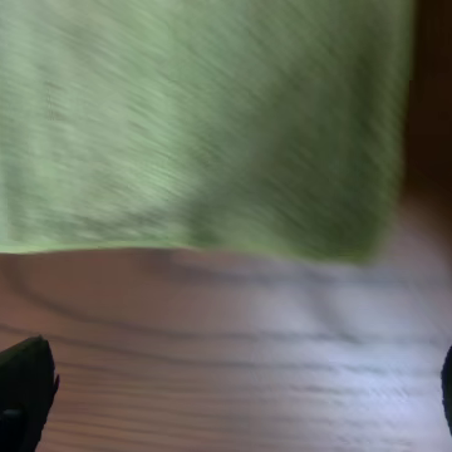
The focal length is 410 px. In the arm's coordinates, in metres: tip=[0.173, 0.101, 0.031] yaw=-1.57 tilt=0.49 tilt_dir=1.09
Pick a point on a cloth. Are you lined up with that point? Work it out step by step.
Cloth: pixel (70, 123)
Going straight down, the gripper lands at: (302, 305)
Gap right in the picture ≈ -0.098 m
Gap up in the picture ≈ 0.059 m
Picture right, in the arm's axes = (cos(yaw), sin(yaw)) = (cos(-1.57), sin(-1.57)) = (0.001, -1.000)
Picture up, in the arm's axes = (-sin(yaw), cos(yaw)) = (1.000, 0.001)
Move = gap right × picture right + gap up × picture up = -0.098 × (0.001, -1.000) + 0.059 × (1.000, 0.001) = (0.059, 0.098) m
Goal = tip + move = (0.173, 0.101) + (0.059, 0.098) = (0.232, 0.199) m
Length of the move = √(0.059² + 0.098²) = 0.114 m
Lined up (within 0.02 m)? 0.114 ≥ 0.02, so no
